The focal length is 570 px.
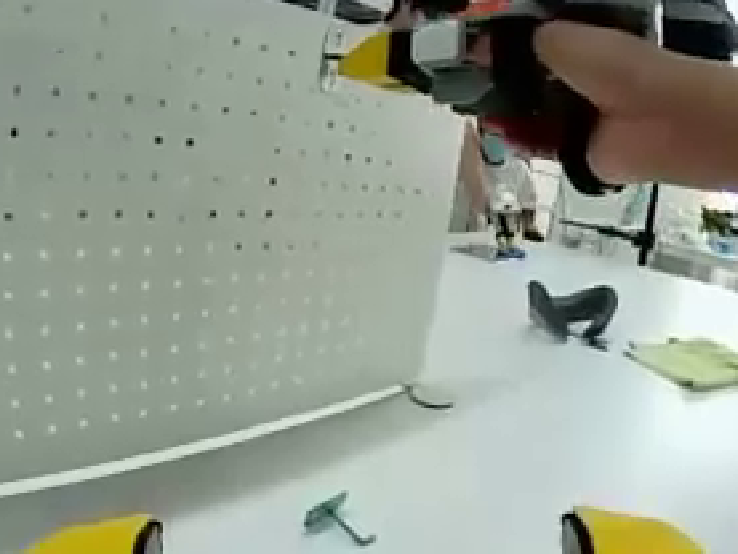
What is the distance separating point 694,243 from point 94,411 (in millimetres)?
3668

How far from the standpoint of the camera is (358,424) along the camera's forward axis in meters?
0.55

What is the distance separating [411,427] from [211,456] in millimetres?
208

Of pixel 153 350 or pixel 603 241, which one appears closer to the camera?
pixel 153 350

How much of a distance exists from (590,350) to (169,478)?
712 millimetres

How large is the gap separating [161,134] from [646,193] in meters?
2.10

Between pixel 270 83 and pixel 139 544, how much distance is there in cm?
37.4

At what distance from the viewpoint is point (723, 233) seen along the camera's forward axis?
11.010 ft

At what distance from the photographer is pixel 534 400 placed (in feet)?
2.17

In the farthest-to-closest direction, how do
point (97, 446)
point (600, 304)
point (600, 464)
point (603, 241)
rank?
1. point (603, 241)
2. point (600, 304)
3. point (600, 464)
4. point (97, 446)

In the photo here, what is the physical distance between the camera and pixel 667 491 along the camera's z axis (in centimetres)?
46.6

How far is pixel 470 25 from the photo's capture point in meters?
0.25

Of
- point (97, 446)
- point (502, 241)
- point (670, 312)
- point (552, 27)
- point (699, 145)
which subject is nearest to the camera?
point (699, 145)

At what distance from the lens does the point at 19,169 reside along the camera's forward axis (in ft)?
0.96

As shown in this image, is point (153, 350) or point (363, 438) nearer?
point (153, 350)

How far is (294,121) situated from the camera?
43.4 cm

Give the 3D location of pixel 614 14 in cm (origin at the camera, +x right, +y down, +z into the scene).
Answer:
(11.3, -11.9, 22.0)

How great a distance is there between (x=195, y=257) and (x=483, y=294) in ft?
2.72

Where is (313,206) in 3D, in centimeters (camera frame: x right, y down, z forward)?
(-4.7, -6.0, 47.2)

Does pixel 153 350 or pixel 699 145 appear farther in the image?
pixel 153 350

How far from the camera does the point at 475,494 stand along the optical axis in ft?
1.48

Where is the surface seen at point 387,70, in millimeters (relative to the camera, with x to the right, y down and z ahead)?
(10, -111, 288)

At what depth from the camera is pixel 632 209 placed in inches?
80.69
